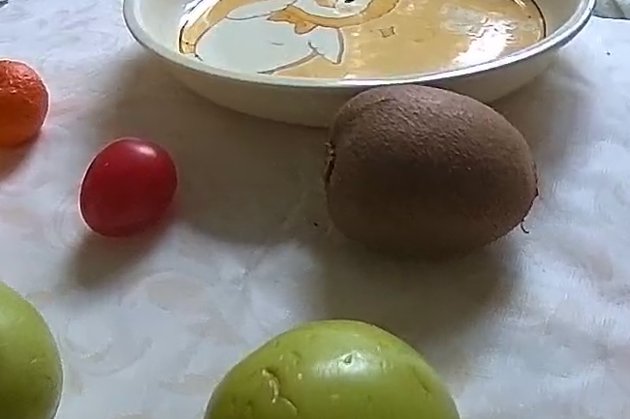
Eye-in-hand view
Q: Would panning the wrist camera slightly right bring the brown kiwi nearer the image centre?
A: Yes.
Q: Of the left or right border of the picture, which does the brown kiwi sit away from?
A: Left.
